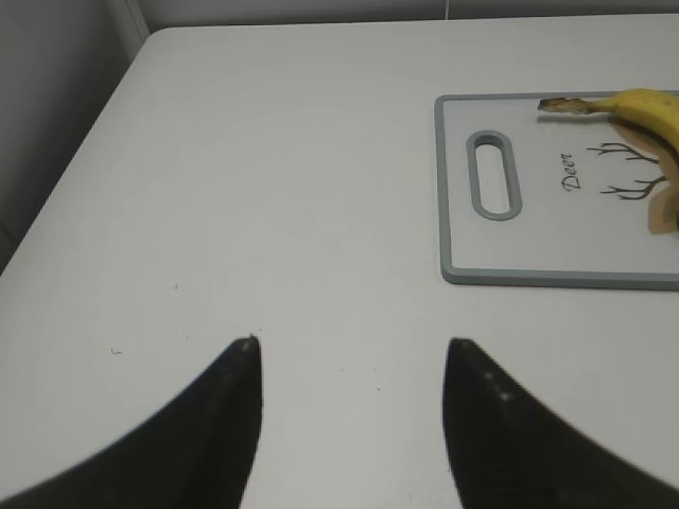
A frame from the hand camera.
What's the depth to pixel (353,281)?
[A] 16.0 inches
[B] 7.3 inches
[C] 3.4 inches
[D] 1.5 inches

[A] 16.0 inches

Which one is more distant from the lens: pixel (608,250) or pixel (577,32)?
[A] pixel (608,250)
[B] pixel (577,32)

[B] pixel (577,32)

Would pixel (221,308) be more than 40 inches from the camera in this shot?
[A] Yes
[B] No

[B] No

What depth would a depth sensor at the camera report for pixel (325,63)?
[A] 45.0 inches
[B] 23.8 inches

[B] 23.8 inches

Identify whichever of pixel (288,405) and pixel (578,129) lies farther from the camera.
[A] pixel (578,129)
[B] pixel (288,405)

[A] pixel (578,129)

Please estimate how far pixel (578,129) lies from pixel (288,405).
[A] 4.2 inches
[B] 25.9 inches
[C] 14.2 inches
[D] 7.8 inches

[C] 14.2 inches

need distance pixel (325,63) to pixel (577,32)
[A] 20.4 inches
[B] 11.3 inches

[B] 11.3 inches

